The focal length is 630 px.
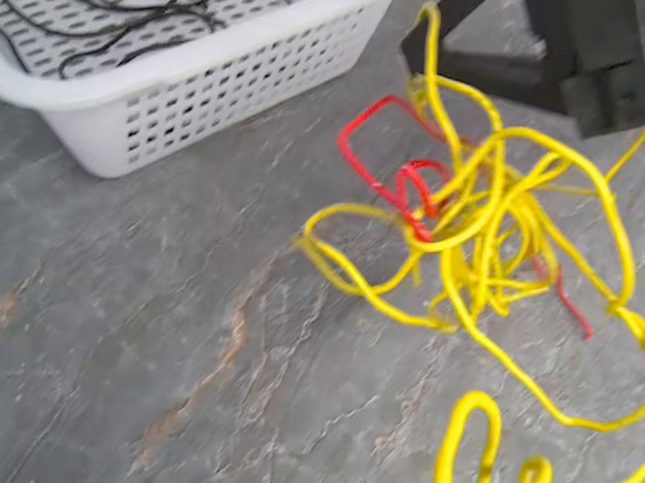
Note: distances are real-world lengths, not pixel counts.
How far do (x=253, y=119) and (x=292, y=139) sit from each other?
1.12 inches

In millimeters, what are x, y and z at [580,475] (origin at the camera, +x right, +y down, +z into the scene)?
(141, 120, 324)

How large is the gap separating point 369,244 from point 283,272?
5.5 cm

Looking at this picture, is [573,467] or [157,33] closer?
[573,467]

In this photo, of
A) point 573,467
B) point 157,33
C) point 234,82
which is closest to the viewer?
point 573,467

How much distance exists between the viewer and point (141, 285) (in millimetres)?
364

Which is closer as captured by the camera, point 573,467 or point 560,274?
point 573,467

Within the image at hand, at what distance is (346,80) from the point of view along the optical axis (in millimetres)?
463

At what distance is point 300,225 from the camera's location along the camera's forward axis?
0.394 meters

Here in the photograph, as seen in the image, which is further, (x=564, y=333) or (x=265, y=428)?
(x=564, y=333)

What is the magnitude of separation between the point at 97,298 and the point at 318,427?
0.132 metres

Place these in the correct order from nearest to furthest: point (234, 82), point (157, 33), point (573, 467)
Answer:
point (573, 467) → point (234, 82) → point (157, 33)

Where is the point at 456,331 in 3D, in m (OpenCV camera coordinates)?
(0.081, 0.050, 0.364)

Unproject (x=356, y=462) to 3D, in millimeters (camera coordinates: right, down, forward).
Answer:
(20, 105, 321)

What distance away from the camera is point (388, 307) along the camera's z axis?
1.204 ft

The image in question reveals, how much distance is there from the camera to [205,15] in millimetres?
466

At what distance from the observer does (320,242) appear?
1.263ft

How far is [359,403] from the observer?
13.28 inches

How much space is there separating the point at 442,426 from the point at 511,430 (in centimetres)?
3.9

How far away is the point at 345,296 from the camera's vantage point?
0.370m

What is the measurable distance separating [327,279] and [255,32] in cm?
13.3

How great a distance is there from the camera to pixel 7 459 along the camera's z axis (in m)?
0.314

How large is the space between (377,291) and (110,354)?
5.63 inches
